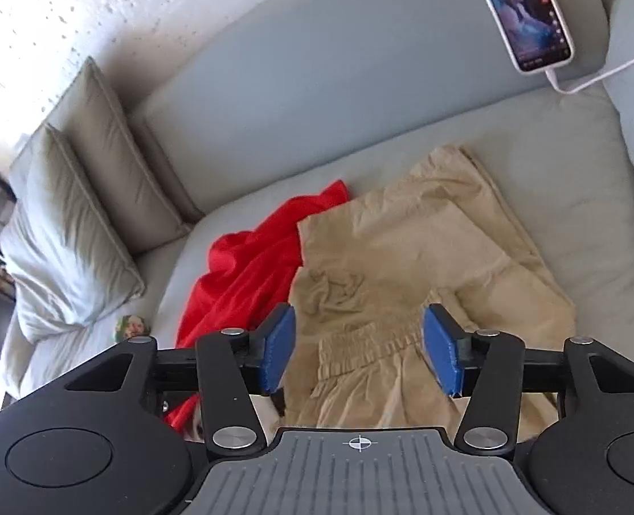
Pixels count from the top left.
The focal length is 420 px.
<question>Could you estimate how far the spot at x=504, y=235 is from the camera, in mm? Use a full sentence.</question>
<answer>The spot at x=504, y=235 has a depth from the camera of 405 mm.</answer>
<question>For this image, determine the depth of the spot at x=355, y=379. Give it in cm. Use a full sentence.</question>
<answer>The distance between the lens and the spot at x=355, y=379 is 39.2 cm.</answer>
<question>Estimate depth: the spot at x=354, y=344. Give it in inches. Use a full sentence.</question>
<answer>From where the picture was taken, the spot at x=354, y=344 is about 16.6 in away.</answer>
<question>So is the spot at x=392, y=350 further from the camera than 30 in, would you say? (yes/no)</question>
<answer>No.</answer>
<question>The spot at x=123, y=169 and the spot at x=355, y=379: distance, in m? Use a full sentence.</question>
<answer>The straight-line distance between the spot at x=123, y=169 and the spot at x=355, y=379 is 0.757 m.</answer>
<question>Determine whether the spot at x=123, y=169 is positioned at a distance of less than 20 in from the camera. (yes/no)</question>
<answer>No.</answer>
